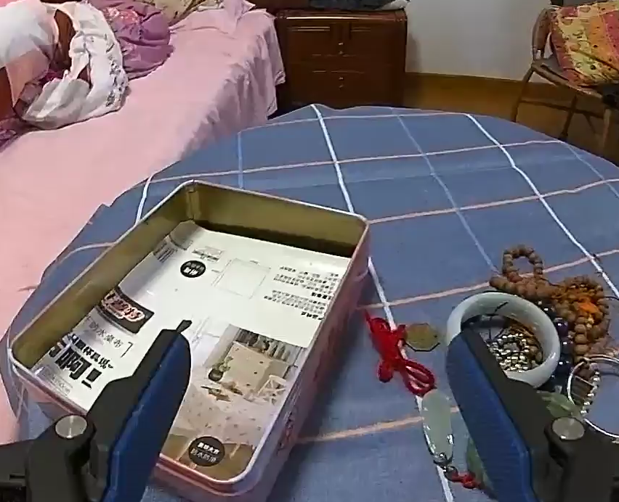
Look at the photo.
Determine whether the point at (514,310) is positioned at a distance of less than 24in from the camera. Return a boolean.
true
Determine whether the point at (558,477) is positioned at a distance of less than 1in from the camera. Return a boolean.
false
Determine whether the point at (536,203) is positioned at a distance of less than 20in from the camera. Return a boolean.
true
Determine whether the point at (548,96) is positioned at a distance of less than 140in from the camera. Return a boolean.
true
Determine whether the point at (583,206) is positioned at a distance of less than 8in from the camera. Return a boolean.
false
